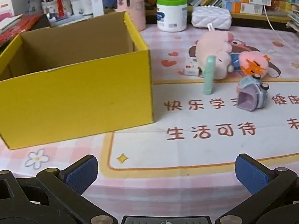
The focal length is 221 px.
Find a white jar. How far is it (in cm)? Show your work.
Location: (172, 13)
Edge pixels: (156, 13), (187, 13)
Apparent size = 187 - 156 = 31 px
True size ≈ 9.3 cm
Depth = focal length * true size / apparent size = 221 * 9.3 / 31 = 66.3 cm
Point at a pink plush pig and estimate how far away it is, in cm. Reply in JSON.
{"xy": [215, 49], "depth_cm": 41.3}
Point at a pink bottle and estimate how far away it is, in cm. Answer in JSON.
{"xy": [131, 3], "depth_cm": 59.8}
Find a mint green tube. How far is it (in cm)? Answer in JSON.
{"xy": [209, 75], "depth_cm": 36.7}
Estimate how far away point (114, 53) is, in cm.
46.5
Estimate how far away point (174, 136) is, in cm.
31.3
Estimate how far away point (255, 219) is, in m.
0.060
